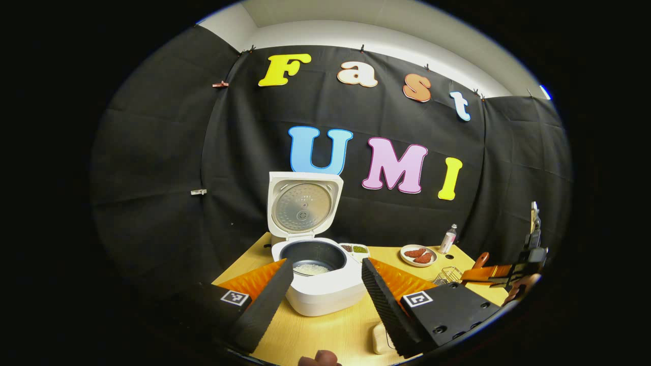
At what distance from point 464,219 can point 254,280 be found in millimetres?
1306

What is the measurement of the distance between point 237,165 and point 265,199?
25.8 cm

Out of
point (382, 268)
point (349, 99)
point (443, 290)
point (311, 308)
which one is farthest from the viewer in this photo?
point (349, 99)

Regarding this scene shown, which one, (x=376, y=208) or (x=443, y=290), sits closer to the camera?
(x=443, y=290)

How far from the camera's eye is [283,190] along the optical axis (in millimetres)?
446

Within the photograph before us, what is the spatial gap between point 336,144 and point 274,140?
318 millimetres

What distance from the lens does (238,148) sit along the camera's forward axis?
2.510ft

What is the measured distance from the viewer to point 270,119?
2.455ft

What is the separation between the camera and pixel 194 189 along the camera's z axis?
0.69 metres

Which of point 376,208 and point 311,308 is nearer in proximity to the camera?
point 311,308

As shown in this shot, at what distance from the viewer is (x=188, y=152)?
0.62m

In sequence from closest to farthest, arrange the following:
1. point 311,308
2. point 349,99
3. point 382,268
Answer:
point 382,268 → point 311,308 → point 349,99

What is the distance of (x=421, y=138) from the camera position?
2.469 ft

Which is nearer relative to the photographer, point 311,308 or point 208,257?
point 311,308

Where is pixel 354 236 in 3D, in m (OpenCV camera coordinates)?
(0.154, 0.307, 0.855)

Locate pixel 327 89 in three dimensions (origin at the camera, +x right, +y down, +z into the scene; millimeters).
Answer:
(5, -596, 721)

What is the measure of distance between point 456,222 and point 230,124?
1.60 m

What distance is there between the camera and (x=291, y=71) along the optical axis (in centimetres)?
69.1

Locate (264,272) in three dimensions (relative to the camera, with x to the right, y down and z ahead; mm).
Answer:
(-50, 77, 107)

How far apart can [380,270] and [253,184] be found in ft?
2.69

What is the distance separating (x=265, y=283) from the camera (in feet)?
0.30

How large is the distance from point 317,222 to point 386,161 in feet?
1.64

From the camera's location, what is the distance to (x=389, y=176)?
2.619 feet
